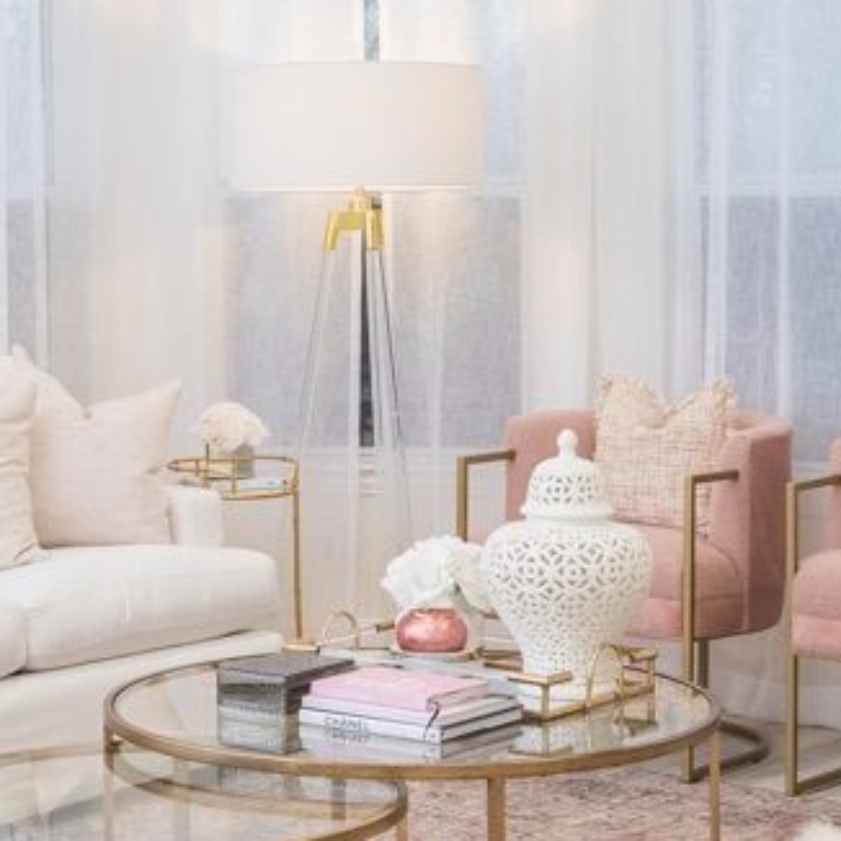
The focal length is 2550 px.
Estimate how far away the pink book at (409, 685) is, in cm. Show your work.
Endpoints: (316, 681), (488, 686)
Physical size ≈ 26.0 cm
Apparent size = sqrt((488 - 316)^2 + (686 - 681)^2) = 172 px
Distance = focal length * physical size / apparent size = 2550 * 26.0 / 172 = 385.5 cm
